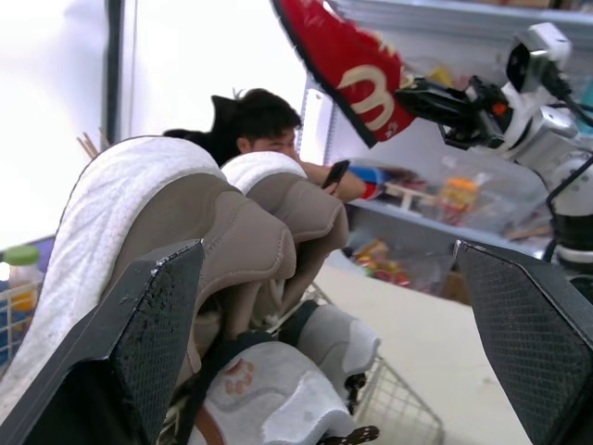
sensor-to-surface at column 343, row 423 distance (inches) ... 6.6
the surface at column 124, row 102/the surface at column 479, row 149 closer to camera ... surface at column 479, row 149
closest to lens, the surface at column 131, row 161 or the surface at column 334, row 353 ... surface at column 131, row 161
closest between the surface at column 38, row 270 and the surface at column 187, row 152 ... surface at column 187, row 152
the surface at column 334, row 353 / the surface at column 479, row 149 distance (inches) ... 10.7
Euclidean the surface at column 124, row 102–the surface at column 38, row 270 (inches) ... 29.7
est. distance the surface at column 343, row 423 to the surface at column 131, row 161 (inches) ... 6.3
